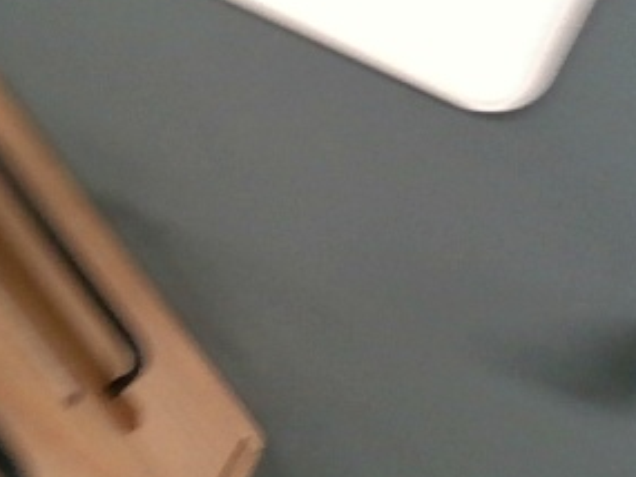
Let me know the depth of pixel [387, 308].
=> roughly 57.8 cm
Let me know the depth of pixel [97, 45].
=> roughly 56.8 cm
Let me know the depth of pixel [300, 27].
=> roughly 54.5 cm
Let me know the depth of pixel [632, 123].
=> roughly 53.0 cm
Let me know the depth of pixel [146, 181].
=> roughly 58.4 cm
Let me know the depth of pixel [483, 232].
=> roughly 55.8 cm
